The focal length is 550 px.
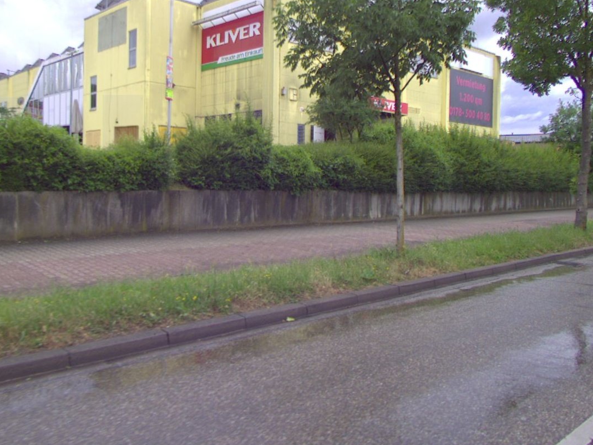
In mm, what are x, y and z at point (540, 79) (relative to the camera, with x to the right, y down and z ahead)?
(6713, -3865, 16201)

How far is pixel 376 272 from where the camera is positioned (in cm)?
846

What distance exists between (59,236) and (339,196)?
30.9 ft

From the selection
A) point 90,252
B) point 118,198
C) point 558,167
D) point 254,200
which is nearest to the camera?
point 90,252

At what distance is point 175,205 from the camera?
1312 cm

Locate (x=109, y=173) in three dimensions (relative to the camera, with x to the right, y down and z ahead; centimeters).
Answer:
(-410, -101, 1163)

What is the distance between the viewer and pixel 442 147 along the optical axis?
69.9 ft

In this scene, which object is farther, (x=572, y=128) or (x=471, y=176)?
(x=572, y=128)

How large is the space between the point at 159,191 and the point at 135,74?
69.6 feet

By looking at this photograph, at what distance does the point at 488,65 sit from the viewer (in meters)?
47.7

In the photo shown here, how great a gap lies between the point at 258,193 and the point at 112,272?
7612 millimetres

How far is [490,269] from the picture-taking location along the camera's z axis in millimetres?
10253

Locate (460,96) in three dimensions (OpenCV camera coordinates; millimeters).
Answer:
(12610, -9498, 44570)

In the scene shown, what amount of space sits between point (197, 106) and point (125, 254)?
25.6 meters

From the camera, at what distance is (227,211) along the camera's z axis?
14.4 meters

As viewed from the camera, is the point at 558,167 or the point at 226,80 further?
the point at 226,80

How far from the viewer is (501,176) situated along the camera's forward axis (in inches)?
976

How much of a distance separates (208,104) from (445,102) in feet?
62.5

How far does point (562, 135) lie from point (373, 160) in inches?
901

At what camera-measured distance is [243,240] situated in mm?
11950

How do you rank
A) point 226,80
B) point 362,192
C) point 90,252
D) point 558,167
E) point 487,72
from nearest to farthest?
point 90,252
point 362,192
point 558,167
point 226,80
point 487,72

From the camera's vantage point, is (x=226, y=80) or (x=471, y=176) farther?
(x=226, y=80)

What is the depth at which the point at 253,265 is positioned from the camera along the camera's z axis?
27.0ft
